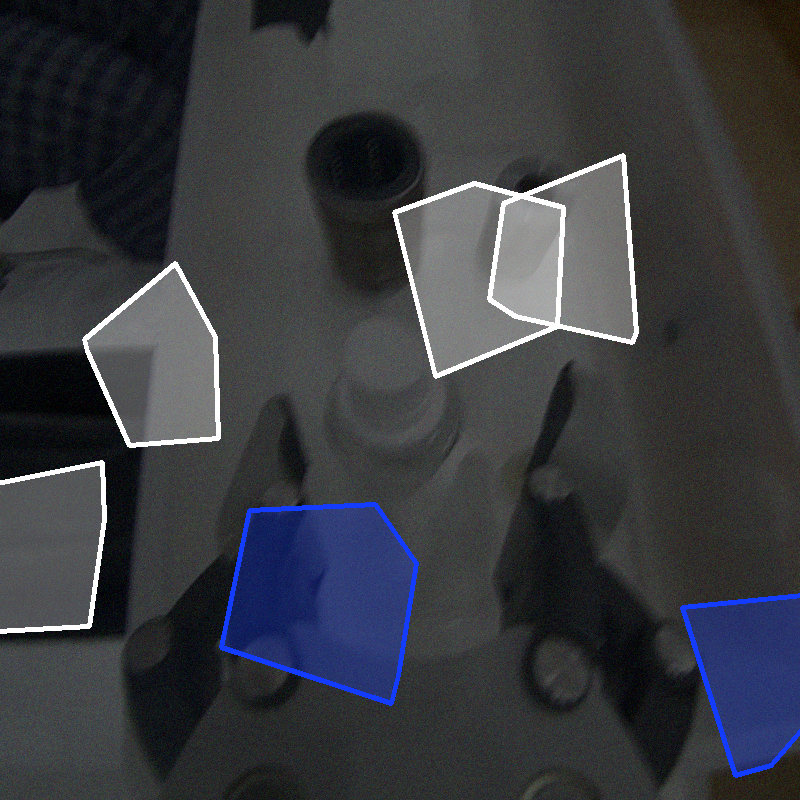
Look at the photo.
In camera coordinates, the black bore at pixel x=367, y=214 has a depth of 160 millimetres.
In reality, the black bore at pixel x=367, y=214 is 47 millimetres wide.
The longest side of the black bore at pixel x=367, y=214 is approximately 81 millimetres.
